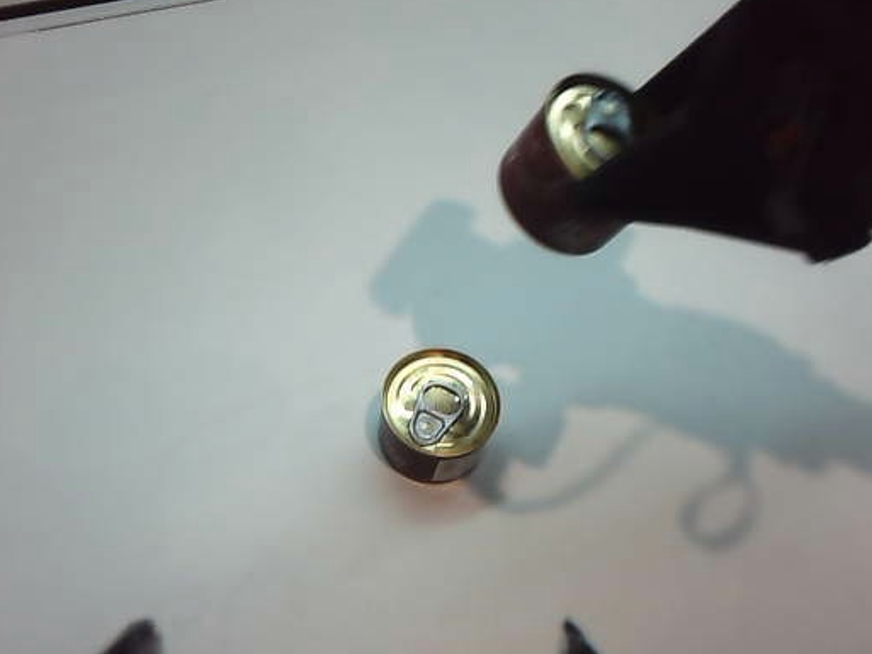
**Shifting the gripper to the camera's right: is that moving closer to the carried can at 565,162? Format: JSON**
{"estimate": "yes"}

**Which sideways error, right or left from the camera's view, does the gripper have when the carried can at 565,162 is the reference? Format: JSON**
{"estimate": "left"}

